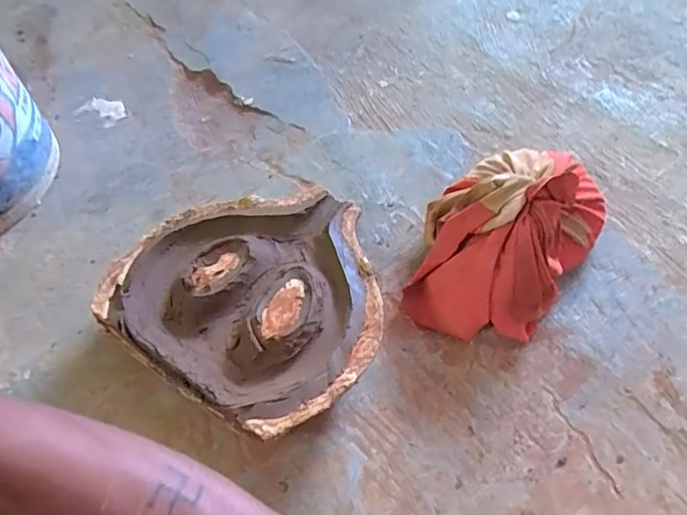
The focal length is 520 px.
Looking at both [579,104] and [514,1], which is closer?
[579,104]

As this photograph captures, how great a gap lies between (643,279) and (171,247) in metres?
0.510

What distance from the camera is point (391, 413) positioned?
0.500m

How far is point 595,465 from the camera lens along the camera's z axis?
0.465 m

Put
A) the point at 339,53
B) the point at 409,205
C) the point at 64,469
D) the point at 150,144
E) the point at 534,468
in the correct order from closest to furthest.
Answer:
1. the point at 64,469
2. the point at 534,468
3. the point at 409,205
4. the point at 150,144
5. the point at 339,53

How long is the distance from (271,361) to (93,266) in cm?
28.2

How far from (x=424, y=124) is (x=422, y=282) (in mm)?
247

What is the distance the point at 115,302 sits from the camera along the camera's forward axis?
50.9 centimetres

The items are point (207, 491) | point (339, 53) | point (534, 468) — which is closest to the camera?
point (207, 491)

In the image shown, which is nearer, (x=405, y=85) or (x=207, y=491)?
(x=207, y=491)

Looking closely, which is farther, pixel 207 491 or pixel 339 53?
pixel 339 53

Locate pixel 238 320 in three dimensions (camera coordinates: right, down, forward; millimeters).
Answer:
(-107, 64, 526)

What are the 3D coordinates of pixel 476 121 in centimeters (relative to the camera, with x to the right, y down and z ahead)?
(17.8, -18.3, 69.1)

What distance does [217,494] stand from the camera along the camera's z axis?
1.022ft

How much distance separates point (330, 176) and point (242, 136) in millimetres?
143

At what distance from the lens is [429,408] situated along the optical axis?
50.5 centimetres

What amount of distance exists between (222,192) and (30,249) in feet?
0.788

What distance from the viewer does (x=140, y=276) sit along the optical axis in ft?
1.753

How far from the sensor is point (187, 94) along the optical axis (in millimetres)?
772

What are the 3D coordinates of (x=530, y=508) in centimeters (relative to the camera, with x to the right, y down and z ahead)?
(16.3, 21.9, 44.9)

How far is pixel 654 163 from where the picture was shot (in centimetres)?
63.2

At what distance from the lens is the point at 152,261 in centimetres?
54.7

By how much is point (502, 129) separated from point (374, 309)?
1.111 feet
